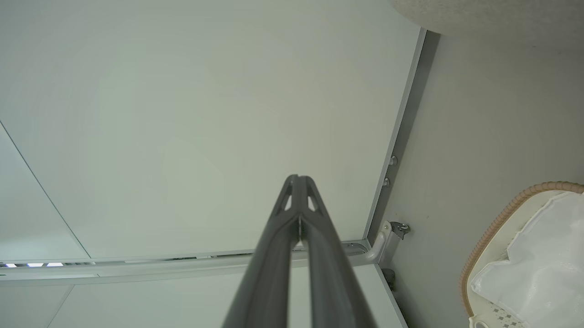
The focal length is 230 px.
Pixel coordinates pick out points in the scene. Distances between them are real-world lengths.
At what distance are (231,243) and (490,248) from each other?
2.564 feet

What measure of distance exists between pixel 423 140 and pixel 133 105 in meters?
0.821

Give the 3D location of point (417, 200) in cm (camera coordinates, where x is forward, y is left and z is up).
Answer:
(69.8, -39.4, -11.8)

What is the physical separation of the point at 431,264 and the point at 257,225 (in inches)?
22.43

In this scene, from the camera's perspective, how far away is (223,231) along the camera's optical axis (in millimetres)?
831

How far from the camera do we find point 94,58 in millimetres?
513

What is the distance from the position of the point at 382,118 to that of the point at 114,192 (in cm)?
86.7

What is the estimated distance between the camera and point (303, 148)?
2.300 feet

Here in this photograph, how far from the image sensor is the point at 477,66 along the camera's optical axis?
0.486 m

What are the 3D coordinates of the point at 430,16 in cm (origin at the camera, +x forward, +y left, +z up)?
(26.5, -16.9, 17.8)

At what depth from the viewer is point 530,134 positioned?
1.246ft

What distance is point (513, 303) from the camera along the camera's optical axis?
0.329 meters

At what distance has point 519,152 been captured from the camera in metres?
0.400

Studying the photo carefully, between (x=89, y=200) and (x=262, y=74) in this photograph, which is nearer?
(x=262, y=74)

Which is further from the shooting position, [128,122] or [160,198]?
[160,198]

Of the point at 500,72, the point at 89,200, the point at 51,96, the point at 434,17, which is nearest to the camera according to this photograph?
the point at 434,17

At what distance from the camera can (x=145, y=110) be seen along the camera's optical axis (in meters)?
0.587

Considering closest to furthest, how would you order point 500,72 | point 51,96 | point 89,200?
point 500,72, point 51,96, point 89,200

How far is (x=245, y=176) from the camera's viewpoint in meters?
0.729

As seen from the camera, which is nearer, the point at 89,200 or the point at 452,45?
the point at 452,45

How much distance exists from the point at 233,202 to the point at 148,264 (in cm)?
42.8

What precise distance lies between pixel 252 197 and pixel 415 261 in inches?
22.43

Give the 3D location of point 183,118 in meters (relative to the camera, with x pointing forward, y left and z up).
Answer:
(0.612, 0.298, 0.121)
